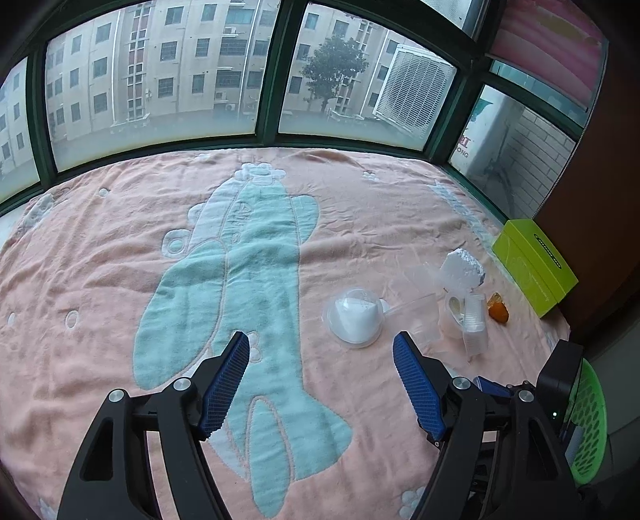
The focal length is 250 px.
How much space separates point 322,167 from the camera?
0.52m

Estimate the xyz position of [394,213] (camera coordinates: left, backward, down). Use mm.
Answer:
(-144, -451, -114)

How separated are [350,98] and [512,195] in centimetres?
102.5

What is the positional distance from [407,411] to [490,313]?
228mm

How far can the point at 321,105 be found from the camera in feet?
1.79

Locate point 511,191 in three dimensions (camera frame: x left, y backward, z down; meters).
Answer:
(-1.014, -0.956, -0.428)

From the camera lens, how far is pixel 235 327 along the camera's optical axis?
0.780 feet

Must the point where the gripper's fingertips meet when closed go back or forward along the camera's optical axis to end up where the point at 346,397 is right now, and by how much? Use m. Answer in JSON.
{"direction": "forward", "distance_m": 0.083}

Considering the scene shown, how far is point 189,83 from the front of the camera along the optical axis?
1.212 ft

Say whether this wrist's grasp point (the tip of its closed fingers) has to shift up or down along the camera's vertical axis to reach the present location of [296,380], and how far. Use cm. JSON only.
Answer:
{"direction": "down", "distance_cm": 6.7}

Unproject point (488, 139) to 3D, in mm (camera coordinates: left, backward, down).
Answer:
(-740, -773, -583)

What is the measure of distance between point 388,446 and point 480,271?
25.8 centimetres

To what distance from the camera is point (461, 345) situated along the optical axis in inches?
11.01

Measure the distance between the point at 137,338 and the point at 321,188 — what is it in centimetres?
39.0

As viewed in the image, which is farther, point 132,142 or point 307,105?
point 307,105

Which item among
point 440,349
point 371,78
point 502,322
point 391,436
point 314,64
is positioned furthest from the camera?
point 371,78

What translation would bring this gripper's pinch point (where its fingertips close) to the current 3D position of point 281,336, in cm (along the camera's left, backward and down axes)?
(3.9, -11.2, 3.0)

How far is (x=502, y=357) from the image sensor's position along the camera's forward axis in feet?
0.90

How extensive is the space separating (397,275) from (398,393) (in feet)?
0.56

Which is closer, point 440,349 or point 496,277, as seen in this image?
point 440,349

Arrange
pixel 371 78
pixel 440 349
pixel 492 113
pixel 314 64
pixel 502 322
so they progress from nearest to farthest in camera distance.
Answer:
pixel 440 349
pixel 502 322
pixel 314 64
pixel 371 78
pixel 492 113

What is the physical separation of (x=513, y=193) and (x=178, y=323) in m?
1.46

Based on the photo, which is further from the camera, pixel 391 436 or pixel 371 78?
pixel 371 78

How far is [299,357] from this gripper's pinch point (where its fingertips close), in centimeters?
11.4

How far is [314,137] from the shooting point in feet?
1.98

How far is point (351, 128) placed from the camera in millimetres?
636

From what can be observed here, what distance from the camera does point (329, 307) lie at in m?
0.28
